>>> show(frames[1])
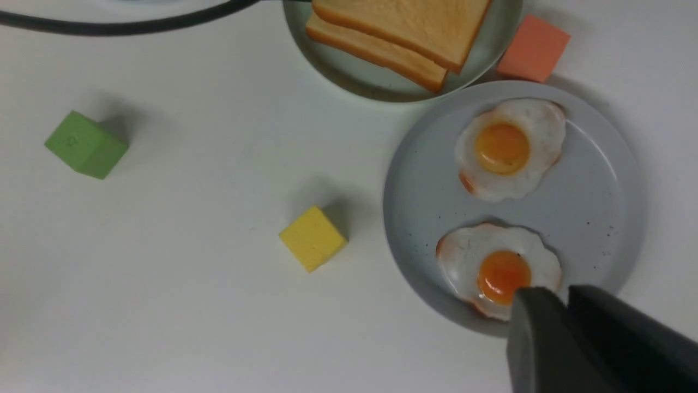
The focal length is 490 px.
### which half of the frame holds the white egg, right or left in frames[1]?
Right

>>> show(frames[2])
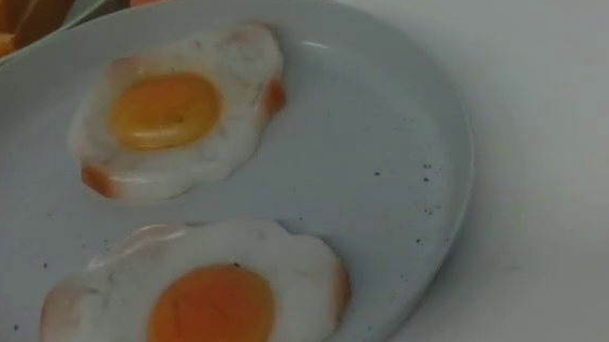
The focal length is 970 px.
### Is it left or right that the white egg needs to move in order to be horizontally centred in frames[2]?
Right

